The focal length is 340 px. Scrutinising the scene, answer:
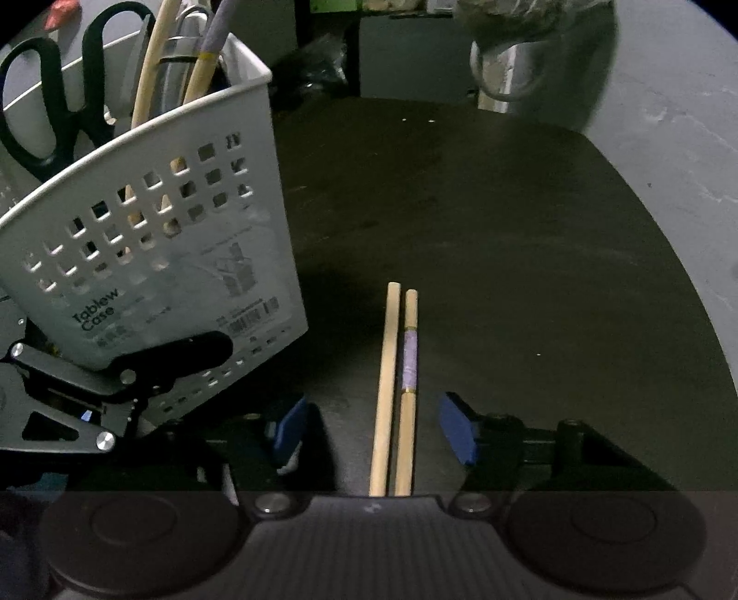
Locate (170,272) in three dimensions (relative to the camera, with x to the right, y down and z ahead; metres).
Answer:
(-0.085, -0.021, 0.124)

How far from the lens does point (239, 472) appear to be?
6.7 centimetres

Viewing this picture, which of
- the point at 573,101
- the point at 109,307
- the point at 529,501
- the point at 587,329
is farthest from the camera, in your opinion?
the point at 573,101

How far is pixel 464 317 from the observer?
0.739ft

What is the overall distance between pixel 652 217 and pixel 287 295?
0.436 metres

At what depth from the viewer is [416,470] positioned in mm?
167

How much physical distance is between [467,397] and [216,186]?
6.66 inches

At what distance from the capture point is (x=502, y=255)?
26.1 cm

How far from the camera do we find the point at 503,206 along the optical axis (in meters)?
0.301

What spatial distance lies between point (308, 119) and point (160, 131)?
43.4cm

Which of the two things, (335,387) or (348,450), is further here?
(335,387)

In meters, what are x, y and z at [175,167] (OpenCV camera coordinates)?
(-0.074, -0.057, 0.101)

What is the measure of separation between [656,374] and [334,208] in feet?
1.001

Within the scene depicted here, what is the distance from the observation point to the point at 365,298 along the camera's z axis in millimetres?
234

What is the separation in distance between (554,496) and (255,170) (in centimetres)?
14.7

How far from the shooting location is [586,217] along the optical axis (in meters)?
0.299

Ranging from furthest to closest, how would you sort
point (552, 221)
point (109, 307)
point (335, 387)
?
1. point (552, 221)
2. point (335, 387)
3. point (109, 307)

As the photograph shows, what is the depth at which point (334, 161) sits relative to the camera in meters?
0.355

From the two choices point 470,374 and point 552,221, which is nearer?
point 470,374

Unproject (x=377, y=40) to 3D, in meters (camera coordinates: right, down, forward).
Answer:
(0.008, -0.907, 0.828)

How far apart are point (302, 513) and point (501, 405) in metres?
0.161

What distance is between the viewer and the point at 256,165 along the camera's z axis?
12.4 cm

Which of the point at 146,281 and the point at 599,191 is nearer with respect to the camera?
the point at 146,281
